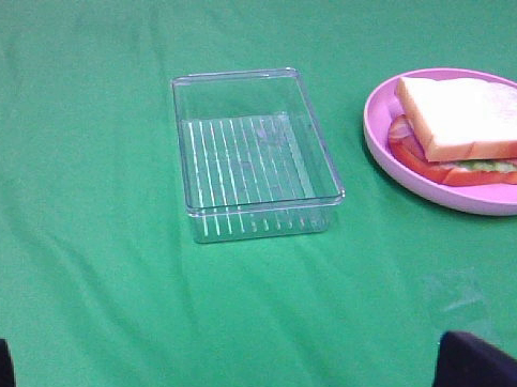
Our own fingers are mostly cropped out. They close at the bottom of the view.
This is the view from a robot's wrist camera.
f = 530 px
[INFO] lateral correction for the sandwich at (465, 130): right
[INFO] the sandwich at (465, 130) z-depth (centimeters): 48
